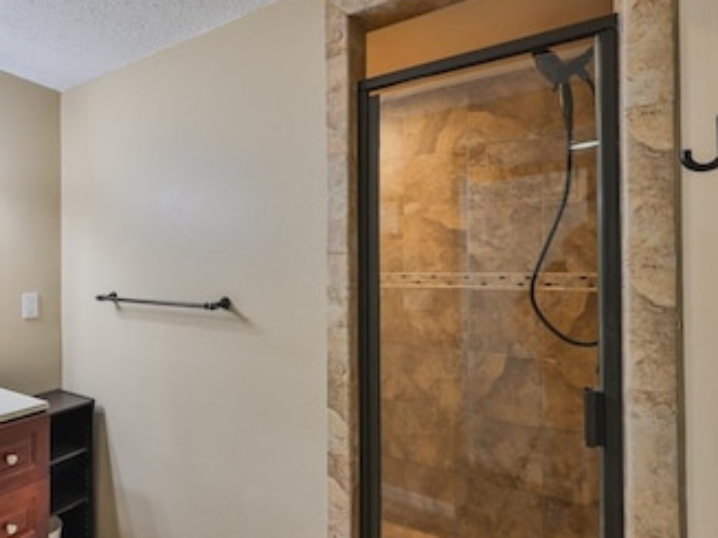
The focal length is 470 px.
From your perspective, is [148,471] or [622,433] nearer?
[622,433]

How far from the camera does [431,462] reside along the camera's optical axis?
218 centimetres

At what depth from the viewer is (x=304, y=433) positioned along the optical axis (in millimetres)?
1522

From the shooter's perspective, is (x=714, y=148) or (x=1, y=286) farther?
(x=1, y=286)

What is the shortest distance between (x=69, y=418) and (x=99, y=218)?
0.92 m

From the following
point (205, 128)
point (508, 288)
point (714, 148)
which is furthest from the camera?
point (508, 288)

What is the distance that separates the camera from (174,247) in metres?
1.74

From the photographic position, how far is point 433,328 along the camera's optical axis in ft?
7.08

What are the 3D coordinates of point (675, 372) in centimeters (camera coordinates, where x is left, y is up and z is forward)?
(-61, -21, 117)

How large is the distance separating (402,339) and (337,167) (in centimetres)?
76

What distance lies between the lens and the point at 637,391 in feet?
3.91

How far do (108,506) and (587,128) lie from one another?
2282 mm

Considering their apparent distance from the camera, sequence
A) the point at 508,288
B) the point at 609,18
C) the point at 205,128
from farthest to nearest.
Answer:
the point at 508,288, the point at 205,128, the point at 609,18

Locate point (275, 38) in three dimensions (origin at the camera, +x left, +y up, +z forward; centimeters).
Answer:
(30, 77, 155)

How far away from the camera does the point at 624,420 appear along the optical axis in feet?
4.06

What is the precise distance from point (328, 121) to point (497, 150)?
2.89ft

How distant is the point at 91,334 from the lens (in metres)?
1.95

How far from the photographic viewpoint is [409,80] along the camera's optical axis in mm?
1461

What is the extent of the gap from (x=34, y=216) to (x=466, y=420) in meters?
2.18

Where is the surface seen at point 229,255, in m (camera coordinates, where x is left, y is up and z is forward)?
(0.49, 0.05, 1.63)

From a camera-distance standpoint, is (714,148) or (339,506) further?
(339,506)

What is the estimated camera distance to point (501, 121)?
6.54 feet

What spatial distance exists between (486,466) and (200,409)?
1.29m
